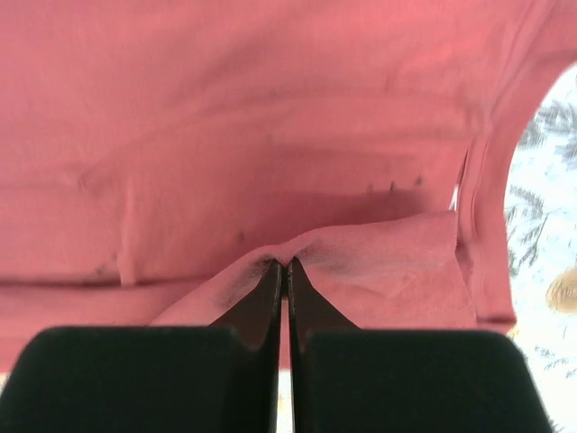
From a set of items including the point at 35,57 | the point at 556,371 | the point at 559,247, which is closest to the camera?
the point at 35,57

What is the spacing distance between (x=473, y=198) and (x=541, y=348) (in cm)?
13.5

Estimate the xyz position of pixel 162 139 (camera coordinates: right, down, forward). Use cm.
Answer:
(-7.1, -4.6, 19.8)

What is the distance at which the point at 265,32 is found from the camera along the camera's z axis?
0.591 ft

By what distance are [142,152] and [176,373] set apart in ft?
0.629

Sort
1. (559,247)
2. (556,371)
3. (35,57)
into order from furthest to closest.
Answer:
1. (556,371)
2. (559,247)
3. (35,57)

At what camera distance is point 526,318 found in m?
0.245

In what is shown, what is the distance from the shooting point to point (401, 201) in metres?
0.212

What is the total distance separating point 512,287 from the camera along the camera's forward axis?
0.236 metres

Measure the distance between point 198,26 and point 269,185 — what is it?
0.090 meters

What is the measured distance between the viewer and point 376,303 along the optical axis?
221 mm

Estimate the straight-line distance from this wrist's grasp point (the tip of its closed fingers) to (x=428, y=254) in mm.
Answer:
82

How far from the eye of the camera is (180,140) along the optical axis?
19.9cm

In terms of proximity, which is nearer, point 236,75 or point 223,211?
point 236,75

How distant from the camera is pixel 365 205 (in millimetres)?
212

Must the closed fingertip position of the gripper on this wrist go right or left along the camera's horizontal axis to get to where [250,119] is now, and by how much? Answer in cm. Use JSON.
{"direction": "left", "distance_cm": 2.0}

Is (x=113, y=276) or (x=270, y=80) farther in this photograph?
(x=113, y=276)

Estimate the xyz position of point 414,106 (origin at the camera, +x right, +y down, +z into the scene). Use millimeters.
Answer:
(69, -62, 194)

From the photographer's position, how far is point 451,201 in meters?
0.213

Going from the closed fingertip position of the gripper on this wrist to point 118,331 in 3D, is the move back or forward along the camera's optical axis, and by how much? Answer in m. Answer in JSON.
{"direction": "back", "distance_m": 0.115}

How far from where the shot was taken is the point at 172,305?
0.217 m

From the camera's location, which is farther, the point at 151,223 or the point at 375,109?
the point at 151,223

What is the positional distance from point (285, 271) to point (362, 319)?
0.112m

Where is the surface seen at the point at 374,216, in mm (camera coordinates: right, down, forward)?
(52, -2, 215)

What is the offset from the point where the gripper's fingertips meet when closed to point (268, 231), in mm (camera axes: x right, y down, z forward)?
(-11, -12, 69)

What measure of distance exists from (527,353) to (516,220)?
0.109 metres

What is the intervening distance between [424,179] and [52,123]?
8.40 inches
